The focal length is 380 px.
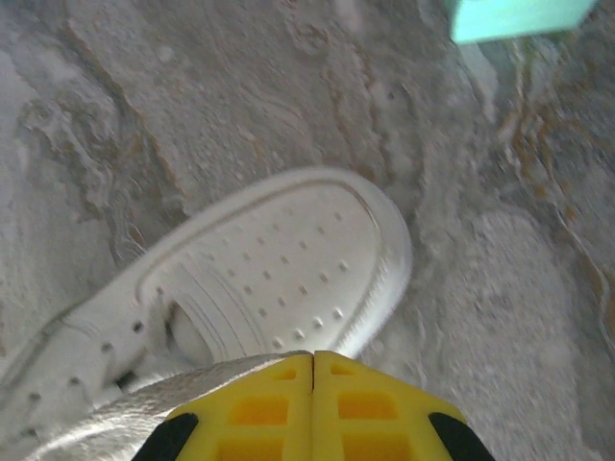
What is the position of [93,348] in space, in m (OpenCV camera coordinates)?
(-0.076, 0.041, 0.131)

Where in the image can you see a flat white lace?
(144, 408)

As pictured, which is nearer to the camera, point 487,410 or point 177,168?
point 487,410

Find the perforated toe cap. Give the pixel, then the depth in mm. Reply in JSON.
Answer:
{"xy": [288, 259], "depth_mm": 129}

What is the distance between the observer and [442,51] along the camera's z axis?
19.1 cm

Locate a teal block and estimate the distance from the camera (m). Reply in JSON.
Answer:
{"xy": [519, 17], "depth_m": 0.173}

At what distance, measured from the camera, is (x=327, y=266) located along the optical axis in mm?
128

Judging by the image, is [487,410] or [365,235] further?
[487,410]

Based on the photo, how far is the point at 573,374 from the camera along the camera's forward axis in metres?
0.153

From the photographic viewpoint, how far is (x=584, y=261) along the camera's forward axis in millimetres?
160

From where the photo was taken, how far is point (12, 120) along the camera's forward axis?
25.2 cm

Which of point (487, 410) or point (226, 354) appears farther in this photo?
point (487, 410)

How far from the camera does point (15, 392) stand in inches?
4.90

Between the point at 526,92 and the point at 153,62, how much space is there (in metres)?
0.212

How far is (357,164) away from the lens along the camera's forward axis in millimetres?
191

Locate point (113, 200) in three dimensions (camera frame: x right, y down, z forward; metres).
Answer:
(-0.115, -0.018, 0.221)

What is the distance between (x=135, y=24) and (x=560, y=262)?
279 mm

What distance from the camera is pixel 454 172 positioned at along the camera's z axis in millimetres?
179

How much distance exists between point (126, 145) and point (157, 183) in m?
0.035

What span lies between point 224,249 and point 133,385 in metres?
0.055
